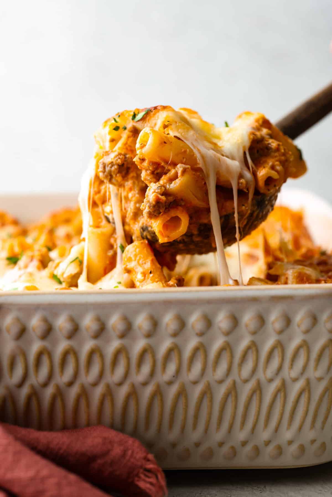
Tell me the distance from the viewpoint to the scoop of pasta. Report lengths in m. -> 0.351
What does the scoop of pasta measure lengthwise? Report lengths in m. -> 0.088
